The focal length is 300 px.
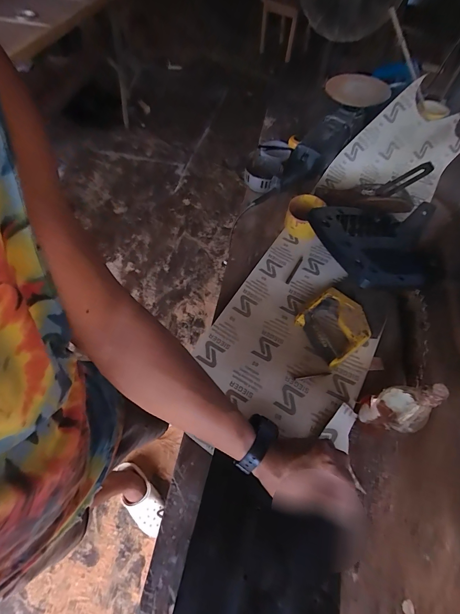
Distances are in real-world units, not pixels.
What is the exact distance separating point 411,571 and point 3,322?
590 millimetres

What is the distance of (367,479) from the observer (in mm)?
491

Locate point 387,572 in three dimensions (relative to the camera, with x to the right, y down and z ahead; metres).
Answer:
(0.221, 0.371, 0.422)

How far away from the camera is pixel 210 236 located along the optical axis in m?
2.196

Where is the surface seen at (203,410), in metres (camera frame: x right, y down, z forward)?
(-0.033, 0.129, 0.379)

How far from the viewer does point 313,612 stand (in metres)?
0.361

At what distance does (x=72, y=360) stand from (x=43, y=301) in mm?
118

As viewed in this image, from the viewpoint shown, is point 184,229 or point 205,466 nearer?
point 205,466

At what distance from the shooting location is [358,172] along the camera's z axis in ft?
3.137

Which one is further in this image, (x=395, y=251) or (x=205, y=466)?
(x=395, y=251)

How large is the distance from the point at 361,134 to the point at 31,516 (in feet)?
3.586

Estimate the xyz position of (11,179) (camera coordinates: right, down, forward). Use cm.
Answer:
(-13.4, -7.8, 18.6)

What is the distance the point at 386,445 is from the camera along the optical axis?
1.698 ft

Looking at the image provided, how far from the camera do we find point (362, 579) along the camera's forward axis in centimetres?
42.0

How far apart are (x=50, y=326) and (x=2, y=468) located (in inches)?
4.82

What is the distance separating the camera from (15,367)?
22.2 cm

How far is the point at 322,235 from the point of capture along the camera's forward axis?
0.636m

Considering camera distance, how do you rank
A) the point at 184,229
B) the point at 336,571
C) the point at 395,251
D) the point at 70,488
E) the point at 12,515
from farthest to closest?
the point at 184,229, the point at 395,251, the point at 336,571, the point at 70,488, the point at 12,515

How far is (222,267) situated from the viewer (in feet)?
6.468

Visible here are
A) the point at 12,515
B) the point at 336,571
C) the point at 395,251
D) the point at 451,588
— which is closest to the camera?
the point at 12,515

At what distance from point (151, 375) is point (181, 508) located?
248 millimetres

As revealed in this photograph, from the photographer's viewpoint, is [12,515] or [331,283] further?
[331,283]

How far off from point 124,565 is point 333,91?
1803mm
